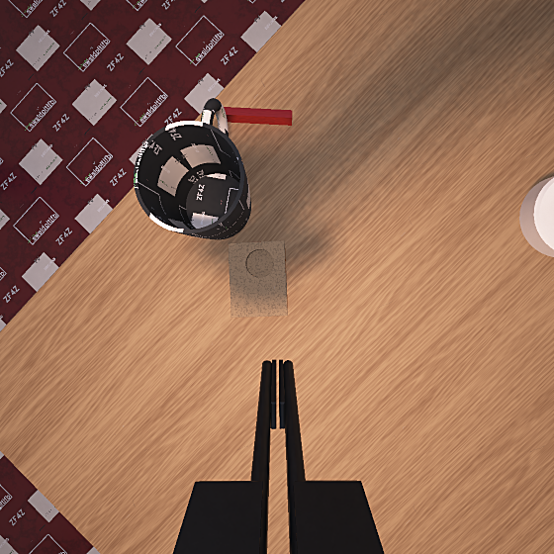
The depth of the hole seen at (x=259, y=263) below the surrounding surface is 0.004 meters.
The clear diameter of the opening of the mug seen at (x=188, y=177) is 0.084 meters.
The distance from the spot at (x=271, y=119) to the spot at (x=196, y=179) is 0.107 meters.
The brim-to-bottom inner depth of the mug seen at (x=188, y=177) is 0.086 meters.
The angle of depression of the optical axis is 88 degrees.
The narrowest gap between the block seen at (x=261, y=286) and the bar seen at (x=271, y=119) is 0.141 meters.
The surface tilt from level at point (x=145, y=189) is 88 degrees.
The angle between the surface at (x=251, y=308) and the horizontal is 0 degrees.
